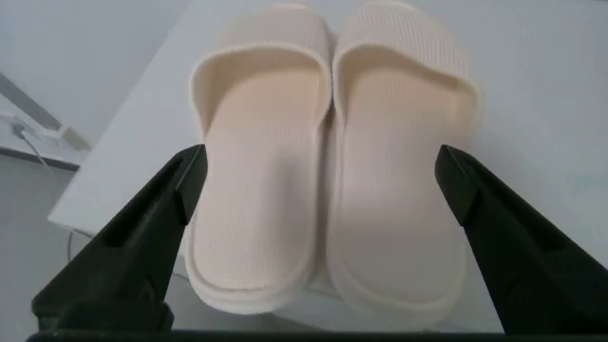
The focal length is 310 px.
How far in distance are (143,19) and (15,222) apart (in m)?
1.340

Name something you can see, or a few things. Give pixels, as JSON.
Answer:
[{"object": "cream slippers", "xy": [389, 171]}]

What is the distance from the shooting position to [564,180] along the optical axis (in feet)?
0.744

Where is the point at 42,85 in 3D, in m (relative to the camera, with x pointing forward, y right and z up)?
(0.615, -0.521, 0.167)

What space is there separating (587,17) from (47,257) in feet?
5.213

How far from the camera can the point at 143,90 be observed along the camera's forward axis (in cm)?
29.0

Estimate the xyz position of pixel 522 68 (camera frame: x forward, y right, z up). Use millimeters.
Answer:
(280, 202, 92)

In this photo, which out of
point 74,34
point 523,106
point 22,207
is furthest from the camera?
point 22,207

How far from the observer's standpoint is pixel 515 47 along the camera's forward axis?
28.9 centimetres

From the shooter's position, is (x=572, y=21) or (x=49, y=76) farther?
(x=49, y=76)

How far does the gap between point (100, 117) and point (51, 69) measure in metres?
0.126

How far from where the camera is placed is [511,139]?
249mm

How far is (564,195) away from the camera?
0.221 metres

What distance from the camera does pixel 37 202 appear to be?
1283 millimetres

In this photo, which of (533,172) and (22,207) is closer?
(533,172)

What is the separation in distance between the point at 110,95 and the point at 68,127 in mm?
259

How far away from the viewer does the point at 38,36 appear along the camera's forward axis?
1.629 ft

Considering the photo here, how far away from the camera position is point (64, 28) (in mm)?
468
